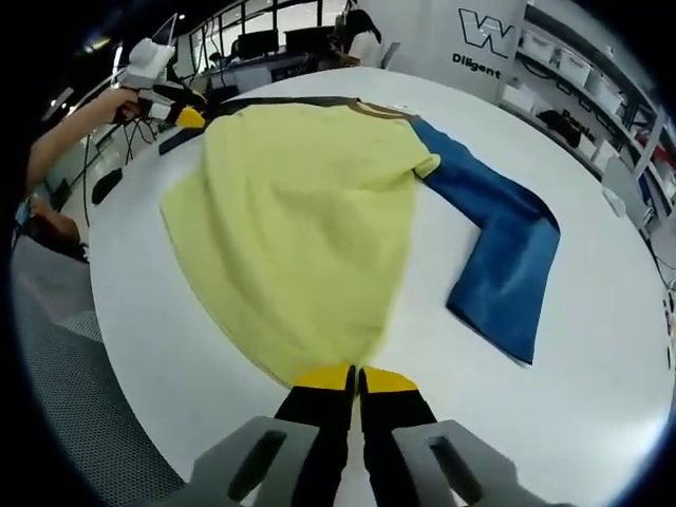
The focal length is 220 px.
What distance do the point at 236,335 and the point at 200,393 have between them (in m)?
0.05

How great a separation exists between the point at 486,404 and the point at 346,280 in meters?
0.13

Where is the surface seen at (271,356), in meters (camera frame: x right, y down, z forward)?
(-0.045, 0.053, 0.116)

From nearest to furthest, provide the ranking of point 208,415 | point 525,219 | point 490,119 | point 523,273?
point 208,415
point 523,273
point 525,219
point 490,119

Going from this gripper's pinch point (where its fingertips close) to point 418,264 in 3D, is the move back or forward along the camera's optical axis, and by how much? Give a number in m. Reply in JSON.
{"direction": "forward", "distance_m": 0.029}

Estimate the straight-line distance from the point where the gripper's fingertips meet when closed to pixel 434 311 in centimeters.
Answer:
5.2

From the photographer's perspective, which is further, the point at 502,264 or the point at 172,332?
the point at 502,264

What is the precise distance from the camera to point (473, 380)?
112mm

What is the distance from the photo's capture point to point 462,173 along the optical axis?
19.9cm

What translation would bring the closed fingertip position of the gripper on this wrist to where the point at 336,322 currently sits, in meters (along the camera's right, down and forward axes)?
(-0.019, -0.021, 0.001)

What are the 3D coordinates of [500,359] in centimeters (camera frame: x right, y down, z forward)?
(10.4, 6.6, 11.8)

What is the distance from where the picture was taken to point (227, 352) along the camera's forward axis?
116 mm

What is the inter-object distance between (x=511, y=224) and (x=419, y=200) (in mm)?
94

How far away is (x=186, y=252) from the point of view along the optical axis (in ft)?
0.49

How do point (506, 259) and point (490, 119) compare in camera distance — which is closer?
point (506, 259)

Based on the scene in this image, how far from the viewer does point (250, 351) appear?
0.12 meters

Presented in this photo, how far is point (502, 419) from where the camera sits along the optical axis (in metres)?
0.09

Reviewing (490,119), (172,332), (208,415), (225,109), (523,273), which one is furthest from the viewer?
(490,119)

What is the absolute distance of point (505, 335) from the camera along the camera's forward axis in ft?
0.41

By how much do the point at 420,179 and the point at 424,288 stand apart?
129mm

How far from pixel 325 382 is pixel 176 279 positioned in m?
0.15

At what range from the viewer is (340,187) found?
0.19 meters

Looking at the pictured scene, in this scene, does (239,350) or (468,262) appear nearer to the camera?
(239,350)

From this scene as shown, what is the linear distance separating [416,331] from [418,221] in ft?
0.31

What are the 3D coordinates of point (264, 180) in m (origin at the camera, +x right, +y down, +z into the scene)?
(-0.085, -0.084, 0.198)

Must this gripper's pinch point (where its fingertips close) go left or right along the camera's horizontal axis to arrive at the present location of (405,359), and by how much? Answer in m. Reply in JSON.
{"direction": "right", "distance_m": 0.021}

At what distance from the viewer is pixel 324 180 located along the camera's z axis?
199mm
